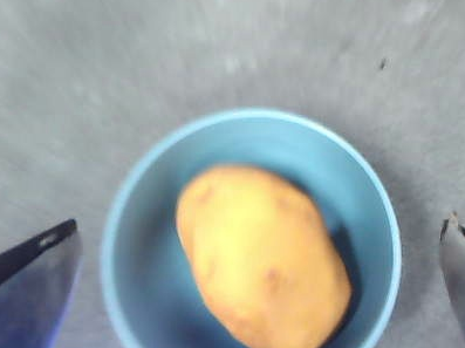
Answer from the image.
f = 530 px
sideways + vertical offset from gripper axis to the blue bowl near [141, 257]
5.3 cm left; 6.6 cm down
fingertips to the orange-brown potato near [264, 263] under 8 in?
yes
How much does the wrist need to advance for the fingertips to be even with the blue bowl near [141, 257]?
8.5 cm
